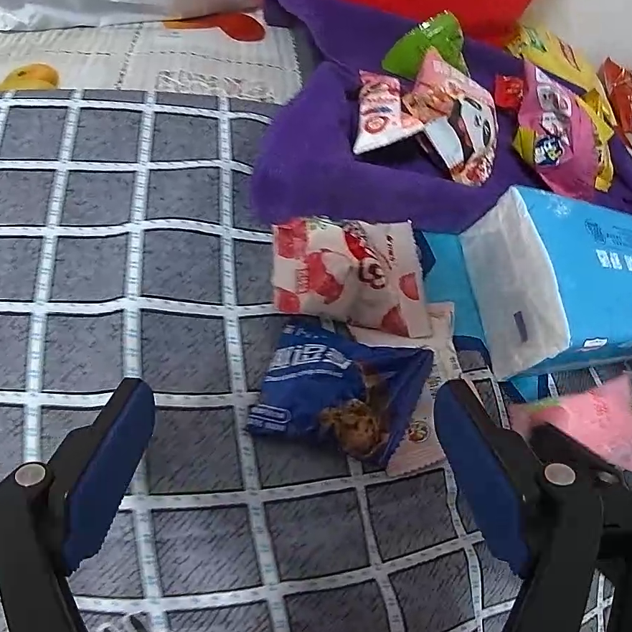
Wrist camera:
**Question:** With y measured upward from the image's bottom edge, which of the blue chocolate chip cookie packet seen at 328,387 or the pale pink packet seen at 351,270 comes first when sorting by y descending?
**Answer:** the pale pink packet

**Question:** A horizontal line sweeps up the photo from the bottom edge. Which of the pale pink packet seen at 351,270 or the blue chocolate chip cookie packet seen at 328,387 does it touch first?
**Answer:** the blue chocolate chip cookie packet

